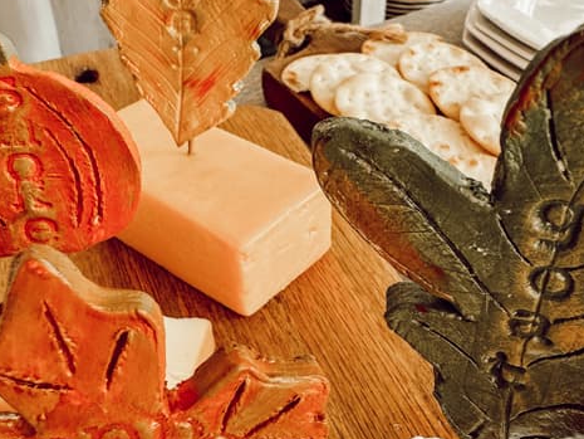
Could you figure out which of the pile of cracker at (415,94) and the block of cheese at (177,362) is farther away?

The pile of cracker is deeper.

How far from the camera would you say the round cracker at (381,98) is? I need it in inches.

It's about 16.4 in away.

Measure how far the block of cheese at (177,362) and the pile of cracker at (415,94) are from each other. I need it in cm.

roughly 18.4 cm

